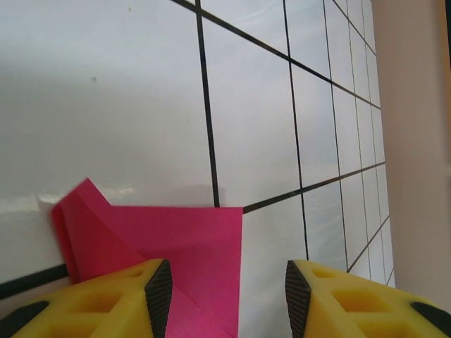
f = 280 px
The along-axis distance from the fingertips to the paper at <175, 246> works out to 1.5 cm.
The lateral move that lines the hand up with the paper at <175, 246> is 2.0 cm left.
